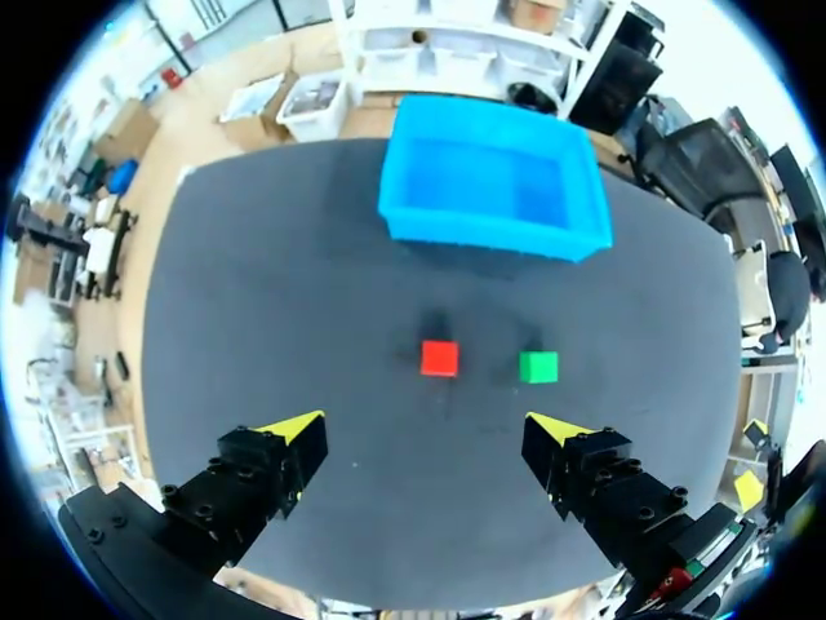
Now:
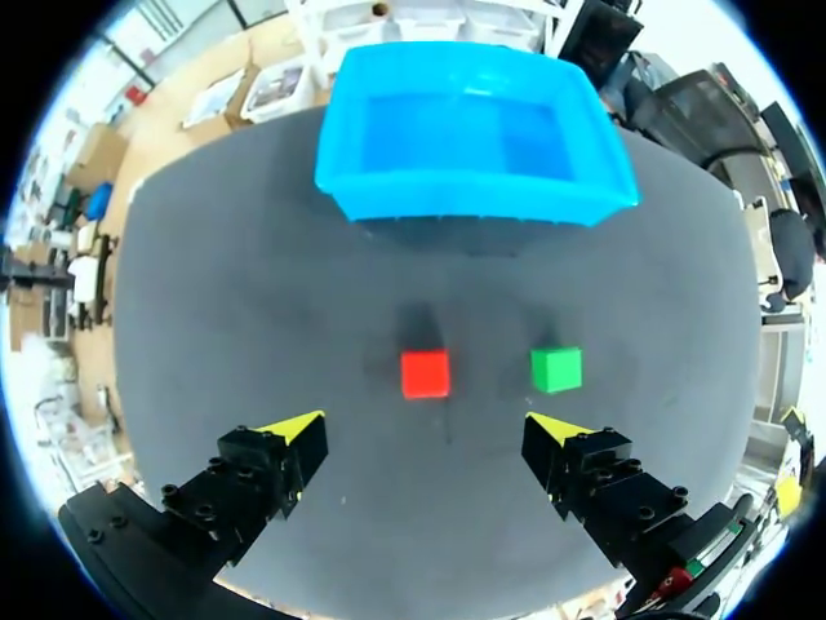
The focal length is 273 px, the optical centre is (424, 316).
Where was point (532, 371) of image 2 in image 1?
[519, 366]
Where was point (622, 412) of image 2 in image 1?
[597, 410]
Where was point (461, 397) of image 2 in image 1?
[463, 380]
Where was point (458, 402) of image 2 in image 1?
[461, 384]
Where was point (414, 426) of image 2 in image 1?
[424, 402]
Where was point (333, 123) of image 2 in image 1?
[392, 161]
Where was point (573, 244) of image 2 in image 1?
[561, 275]
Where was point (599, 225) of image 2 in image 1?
[584, 261]
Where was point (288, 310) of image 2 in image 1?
[334, 300]
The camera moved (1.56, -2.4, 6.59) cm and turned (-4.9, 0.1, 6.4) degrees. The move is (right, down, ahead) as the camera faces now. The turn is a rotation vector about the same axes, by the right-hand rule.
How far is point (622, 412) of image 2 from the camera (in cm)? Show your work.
In image 1: (597, 410)
Lens distortion: too large to triangulate
Depth: about 20.7 cm
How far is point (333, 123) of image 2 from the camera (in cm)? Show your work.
In image 1: (392, 161)
Lens distortion: too large to triangulate
Depth: about 14.4 cm
